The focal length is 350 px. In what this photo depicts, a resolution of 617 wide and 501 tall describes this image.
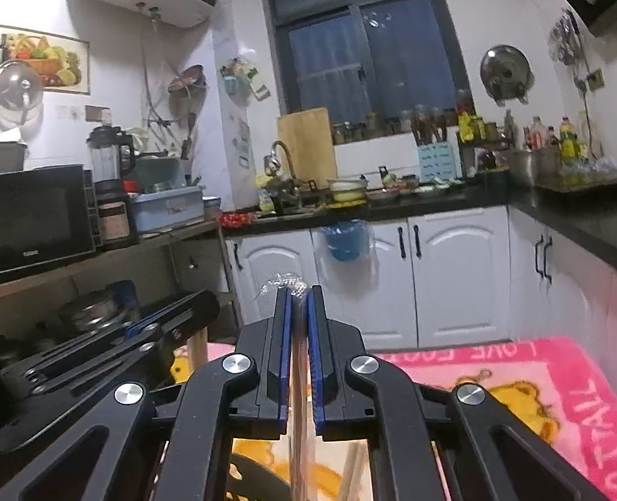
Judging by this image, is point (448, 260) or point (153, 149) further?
point (153, 149)

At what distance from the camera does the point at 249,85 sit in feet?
6.403

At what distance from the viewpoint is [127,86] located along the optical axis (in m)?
1.439

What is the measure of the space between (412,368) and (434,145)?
1.453 metres

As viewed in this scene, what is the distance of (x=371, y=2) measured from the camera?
1701 mm

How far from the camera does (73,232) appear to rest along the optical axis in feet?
2.666

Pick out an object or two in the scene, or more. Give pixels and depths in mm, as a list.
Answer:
- microwave [32, 219]: 706 mm

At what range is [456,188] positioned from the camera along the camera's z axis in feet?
4.732

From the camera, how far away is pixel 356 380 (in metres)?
0.079

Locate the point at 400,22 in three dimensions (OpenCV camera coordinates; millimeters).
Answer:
(569, -1345, 1685)

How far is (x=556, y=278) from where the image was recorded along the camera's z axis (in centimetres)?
70.8

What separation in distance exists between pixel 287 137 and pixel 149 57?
94.6 centimetres

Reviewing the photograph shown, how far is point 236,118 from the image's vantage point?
192.4 centimetres

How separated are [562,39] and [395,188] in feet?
3.893

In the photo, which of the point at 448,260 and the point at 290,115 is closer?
the point at 448,260

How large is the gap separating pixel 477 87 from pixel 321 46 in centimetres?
102.3

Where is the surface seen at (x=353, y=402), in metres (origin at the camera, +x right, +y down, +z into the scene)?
(0.011, 0.036, 0.076)

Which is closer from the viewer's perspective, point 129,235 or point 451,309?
point 129,235
